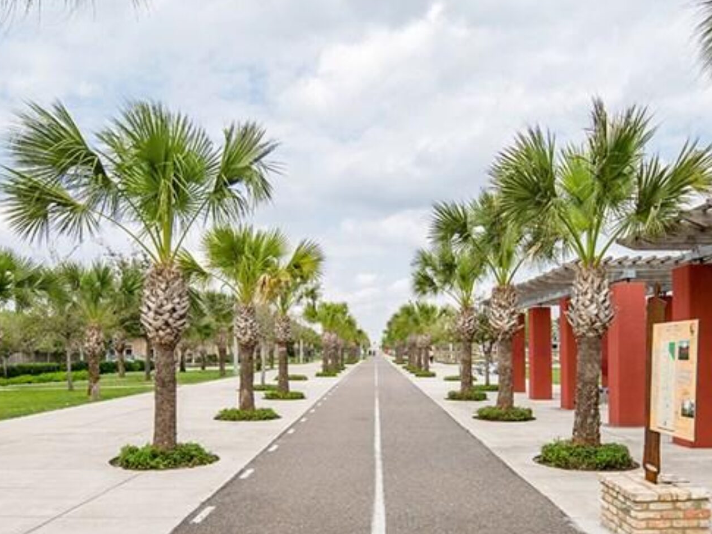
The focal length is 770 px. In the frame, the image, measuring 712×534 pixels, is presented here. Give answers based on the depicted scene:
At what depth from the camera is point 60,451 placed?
1504 centimetres

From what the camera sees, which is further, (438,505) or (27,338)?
(27,338)

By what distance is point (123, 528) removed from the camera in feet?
27.9

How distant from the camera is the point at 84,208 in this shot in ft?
42.7

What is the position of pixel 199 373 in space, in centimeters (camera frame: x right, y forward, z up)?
(-1236, 6124, -843)

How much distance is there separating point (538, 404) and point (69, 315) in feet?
83.3

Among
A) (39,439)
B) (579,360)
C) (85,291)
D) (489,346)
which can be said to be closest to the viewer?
(579,360)

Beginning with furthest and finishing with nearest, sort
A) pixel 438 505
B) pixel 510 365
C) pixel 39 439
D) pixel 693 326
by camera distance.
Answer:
pixel 510 365, pixel 39 439, pixel 438 505, pixel 693 326

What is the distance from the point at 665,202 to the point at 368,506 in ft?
21.7

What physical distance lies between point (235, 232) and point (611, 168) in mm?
11328

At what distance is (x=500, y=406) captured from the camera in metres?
21.1

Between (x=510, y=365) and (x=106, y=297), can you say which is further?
(x=106, y=297)

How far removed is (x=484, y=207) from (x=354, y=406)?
900cm

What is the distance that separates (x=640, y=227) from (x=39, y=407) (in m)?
21.6

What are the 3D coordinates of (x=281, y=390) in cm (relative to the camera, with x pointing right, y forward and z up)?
(-286, 2985, -480)

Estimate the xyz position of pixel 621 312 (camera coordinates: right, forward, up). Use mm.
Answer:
(6671, 19232, -1137)

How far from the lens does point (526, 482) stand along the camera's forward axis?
11.2m

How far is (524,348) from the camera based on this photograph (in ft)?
124

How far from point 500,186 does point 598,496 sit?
17.5ft

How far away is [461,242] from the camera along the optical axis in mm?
21856

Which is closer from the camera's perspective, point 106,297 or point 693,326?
point 693,326

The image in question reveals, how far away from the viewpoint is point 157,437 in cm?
1320

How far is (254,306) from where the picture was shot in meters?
22.1
